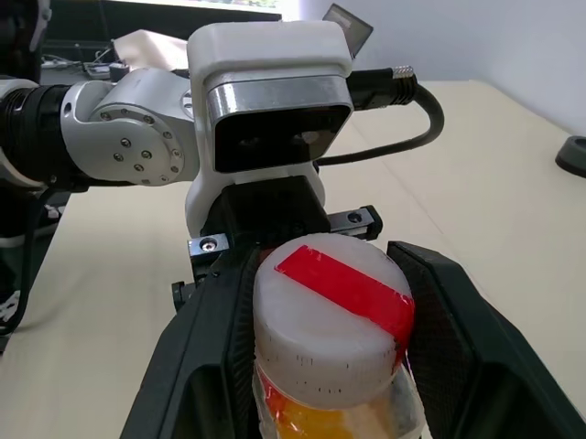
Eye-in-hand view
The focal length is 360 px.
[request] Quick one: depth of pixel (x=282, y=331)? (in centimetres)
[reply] 7.7cm.
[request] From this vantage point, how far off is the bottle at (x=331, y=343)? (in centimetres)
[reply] 7.5cm.
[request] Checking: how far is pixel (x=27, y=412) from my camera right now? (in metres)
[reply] 0.241m.
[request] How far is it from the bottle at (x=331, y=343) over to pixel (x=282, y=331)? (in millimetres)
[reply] 11mm.
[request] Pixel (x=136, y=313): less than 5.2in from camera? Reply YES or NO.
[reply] NO.
